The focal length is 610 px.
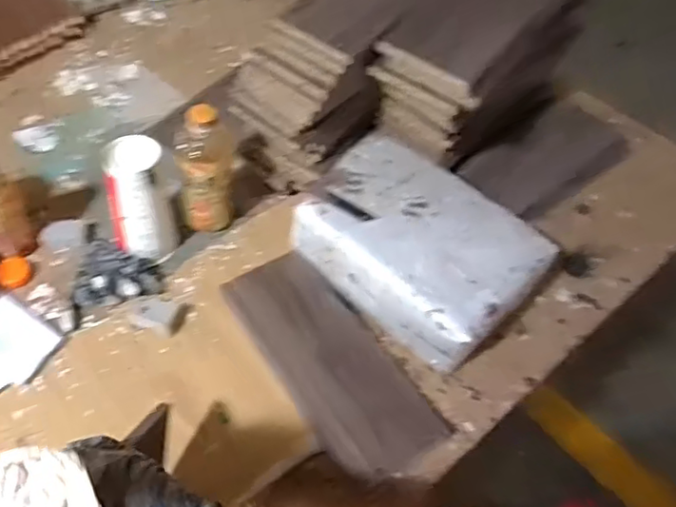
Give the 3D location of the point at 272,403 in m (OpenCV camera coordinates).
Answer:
(-0.077, 0.174, 0.705)

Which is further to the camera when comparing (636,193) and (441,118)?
(636,193)

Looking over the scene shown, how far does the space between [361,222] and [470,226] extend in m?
0.13

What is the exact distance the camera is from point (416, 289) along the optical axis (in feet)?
2.38

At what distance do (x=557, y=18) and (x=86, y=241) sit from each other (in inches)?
28.44

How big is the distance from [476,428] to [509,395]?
9.0 centimetres

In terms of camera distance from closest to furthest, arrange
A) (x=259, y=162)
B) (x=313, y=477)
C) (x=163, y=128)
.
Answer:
1. (x=313, y=477)
2. (x=259, y=162)
3. (x=163, y=128)

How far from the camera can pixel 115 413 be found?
68.7 centimetres

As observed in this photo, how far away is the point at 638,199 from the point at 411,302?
1.882 feet

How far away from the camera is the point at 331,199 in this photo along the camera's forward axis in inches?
30.85

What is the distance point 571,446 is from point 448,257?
131.3 cm

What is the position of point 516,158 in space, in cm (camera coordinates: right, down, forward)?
(27.9, -15.1, 103.4)

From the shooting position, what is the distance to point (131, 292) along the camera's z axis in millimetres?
756

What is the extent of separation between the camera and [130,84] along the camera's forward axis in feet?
3.37

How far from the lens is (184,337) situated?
75.6 cm

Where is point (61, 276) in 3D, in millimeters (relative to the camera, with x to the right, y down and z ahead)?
(-376, 31, 792)

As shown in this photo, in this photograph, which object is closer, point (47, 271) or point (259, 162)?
point (47, 271)

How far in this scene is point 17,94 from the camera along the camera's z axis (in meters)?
0.96

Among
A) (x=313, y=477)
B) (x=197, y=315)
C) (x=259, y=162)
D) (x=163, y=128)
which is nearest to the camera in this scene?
(x=313, y=477)

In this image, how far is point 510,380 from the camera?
79.2 cm

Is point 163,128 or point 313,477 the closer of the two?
point 313,477

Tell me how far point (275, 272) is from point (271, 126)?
193 millimetres

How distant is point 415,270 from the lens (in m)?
0.73
